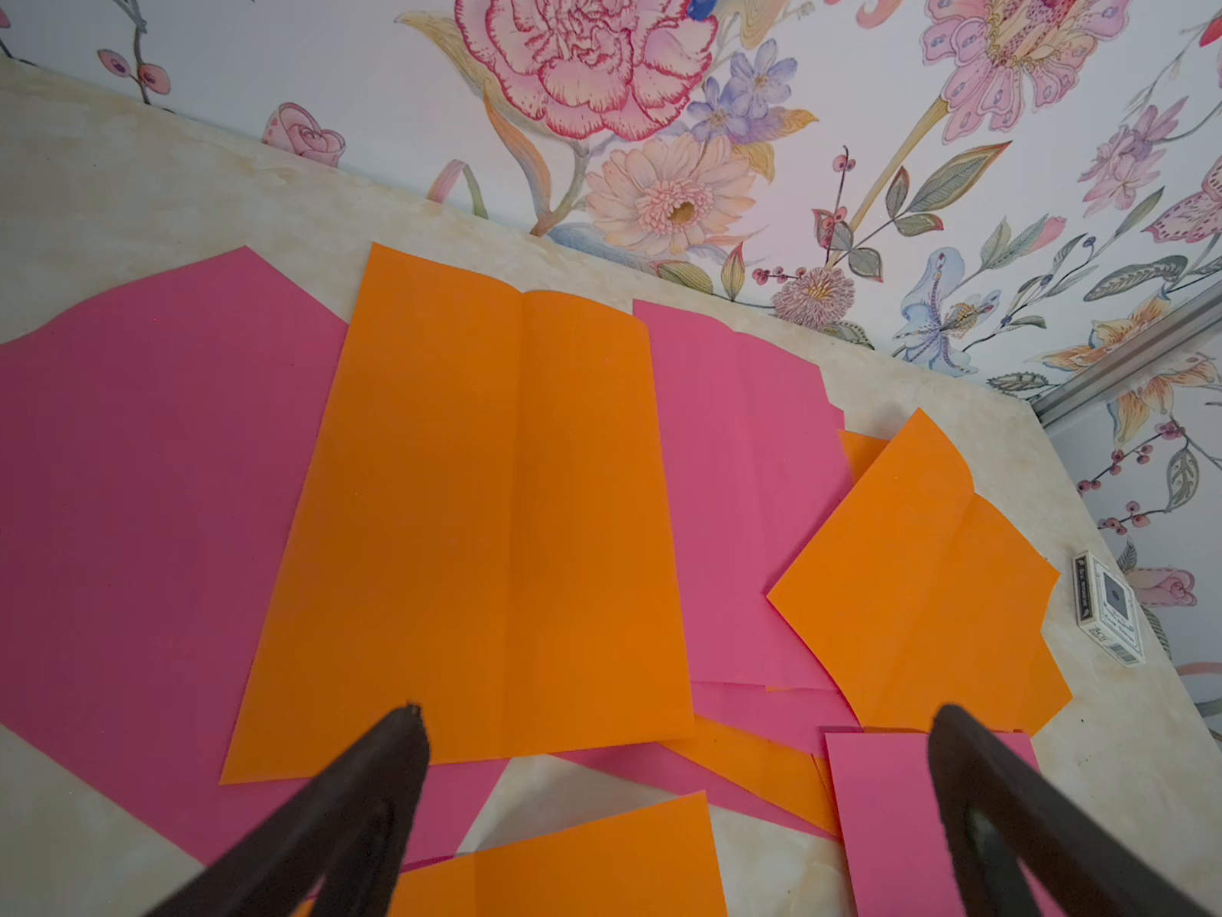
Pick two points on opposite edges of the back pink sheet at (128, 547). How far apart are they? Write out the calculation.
Real span ≈ 23.7 cm
Endpoints: (105, 795), (155, 277)
Apparent span = √((155 − 105)² + (795 − 277)²) = 520 px
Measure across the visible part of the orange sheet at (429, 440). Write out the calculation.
Real span ≈ 30.0 cm
Endpoints: (412, 257), (459, 760)
Apparent span = √((459 − 412)² + (760 − 257)²) = 505 px
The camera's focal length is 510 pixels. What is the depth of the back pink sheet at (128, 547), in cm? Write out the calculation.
Distance = focal length × real span / apparent span = 510 × 23.7 / 520 = 23.2 cm
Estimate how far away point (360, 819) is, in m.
0.08
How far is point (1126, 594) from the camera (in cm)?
55.0
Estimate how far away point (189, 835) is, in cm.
18.8
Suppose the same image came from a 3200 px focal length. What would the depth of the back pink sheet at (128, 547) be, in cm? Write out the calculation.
Distance = focal length × real span / apparent span = 3200 × 23.7 / 520 = 145.8 cm
